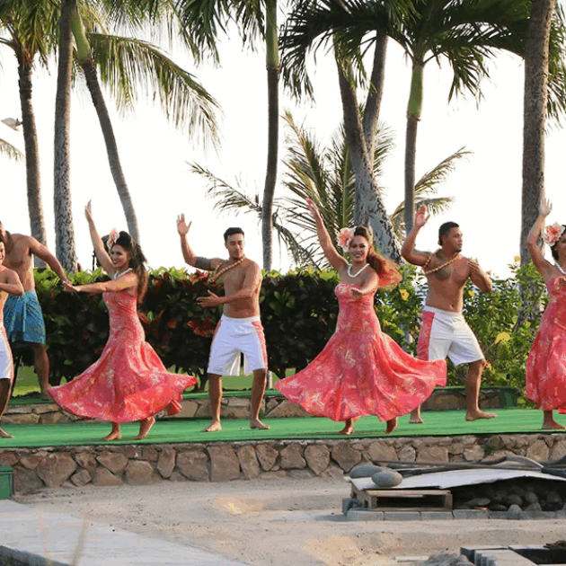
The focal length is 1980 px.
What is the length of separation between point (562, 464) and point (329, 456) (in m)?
2.39

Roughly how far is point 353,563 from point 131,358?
5.96m

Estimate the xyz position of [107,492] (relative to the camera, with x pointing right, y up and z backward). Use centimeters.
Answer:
(-129, -154, -1455)

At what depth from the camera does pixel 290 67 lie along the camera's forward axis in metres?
29.1

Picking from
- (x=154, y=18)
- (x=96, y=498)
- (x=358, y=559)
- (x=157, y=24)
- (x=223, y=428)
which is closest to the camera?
(x=358, y=559)

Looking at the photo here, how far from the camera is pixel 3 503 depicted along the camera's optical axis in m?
12.4

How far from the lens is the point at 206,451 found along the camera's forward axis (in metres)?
15.3

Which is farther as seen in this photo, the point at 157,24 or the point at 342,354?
the point at 157,24

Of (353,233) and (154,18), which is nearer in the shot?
(353,233)

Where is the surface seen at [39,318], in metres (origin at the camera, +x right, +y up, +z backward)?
(-2.37, -0.34, -19.25)

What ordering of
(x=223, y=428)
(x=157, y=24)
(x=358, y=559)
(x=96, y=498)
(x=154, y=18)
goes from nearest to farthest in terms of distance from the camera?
(x=358, y=559), (x=96, y=498), (x=223, y=428), (x=154, y=18), (x=157, y=24)

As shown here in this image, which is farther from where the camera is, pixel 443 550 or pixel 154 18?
pixel 154 18

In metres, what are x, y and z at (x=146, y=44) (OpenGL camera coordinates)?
(-2.41, 4.23, -35.12)

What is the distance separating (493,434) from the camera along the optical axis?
52.2ft

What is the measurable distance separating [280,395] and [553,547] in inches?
439

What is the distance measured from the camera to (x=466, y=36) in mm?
28780

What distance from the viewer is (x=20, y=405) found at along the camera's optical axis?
1963 centimetres

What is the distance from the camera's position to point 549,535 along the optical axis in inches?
442

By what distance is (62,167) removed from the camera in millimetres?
32697

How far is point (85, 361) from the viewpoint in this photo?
21185 millimetres

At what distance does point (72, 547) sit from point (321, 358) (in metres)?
7.72

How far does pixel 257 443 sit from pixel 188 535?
4.50 meters

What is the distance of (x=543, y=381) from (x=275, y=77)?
48.0ft
